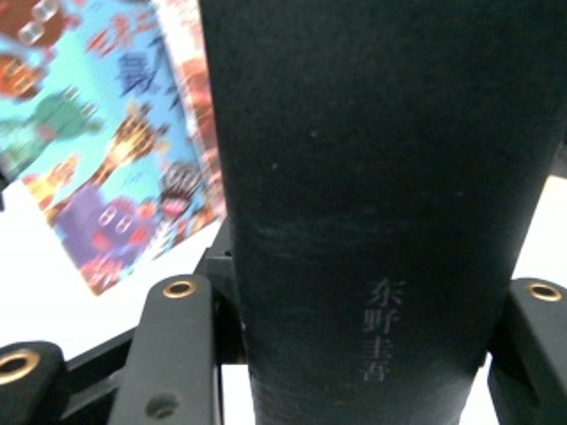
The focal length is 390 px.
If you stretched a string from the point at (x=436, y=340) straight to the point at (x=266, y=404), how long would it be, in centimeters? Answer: About 3.8 centimetres
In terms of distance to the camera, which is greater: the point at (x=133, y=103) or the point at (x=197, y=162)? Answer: The point at (x=197, y=162)
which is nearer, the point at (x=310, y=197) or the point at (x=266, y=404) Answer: The point at (x=310, y=197)
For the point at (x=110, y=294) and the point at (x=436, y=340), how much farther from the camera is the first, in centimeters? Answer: About 25.6 centimetres
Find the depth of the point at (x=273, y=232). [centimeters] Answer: About 5.6 centimetres
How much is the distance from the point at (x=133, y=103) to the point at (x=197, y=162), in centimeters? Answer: About 7.4 centimetres
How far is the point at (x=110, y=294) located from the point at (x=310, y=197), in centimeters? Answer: About 31.0 centimetres
